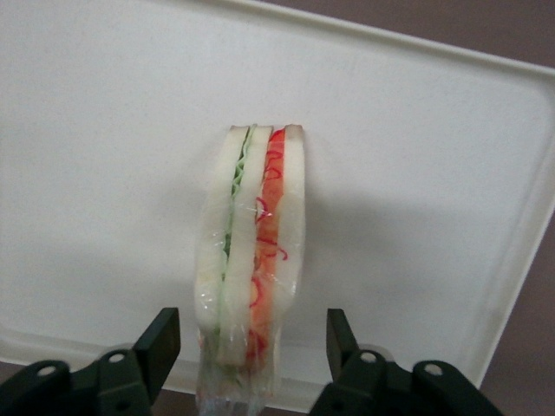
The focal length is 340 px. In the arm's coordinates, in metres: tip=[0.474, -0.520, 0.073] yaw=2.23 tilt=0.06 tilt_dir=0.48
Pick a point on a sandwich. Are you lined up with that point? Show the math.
Sandwich: at (251, 287)
Spot straight below the gripper: (254, 320)
Gap right in the image ≈ 0.001 m
Gap up in the image ≈ 0.027 m
Image right, in the arm's axes = (cos(yaw), sin(yaw)) = (cos(2.23), sin(2.23)) = (-0.612, 0.790)
Image up, in the arm's axes = (-sin(yaw), cos(yaw)) = (-0.790, -0.612)
Move = gap right × image right + gap up × image up = 0.001 × (-0.612, 0.790) + 0.027 × (-0.790, -0.612) = (-0.022, -0.016) m
Goal = tip + move = (0.474, -0.520) + (-0.022, -0.016) = (0.452, -0.536) m
Distance to move = √((-0.022)² + (-0.016)²) = 0.027 m
Lined up (within 0.02 m)? 0.027 ≥ 0.02, so no
